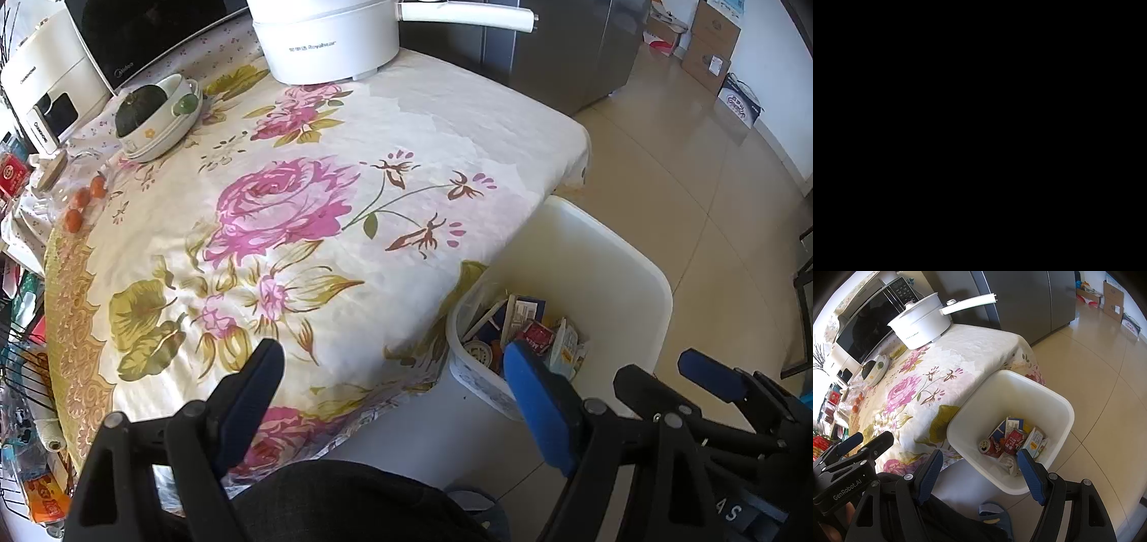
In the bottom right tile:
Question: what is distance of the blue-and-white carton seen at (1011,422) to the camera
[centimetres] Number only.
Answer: 42.6

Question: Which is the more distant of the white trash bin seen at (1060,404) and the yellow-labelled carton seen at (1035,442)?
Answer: yellow-labelled carton

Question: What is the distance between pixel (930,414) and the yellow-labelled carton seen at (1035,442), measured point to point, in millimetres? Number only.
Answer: 326

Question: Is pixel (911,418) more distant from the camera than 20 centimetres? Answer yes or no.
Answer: Yes.

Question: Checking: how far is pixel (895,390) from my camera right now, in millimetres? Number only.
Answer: 348

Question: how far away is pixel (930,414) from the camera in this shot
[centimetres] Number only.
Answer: 24.5

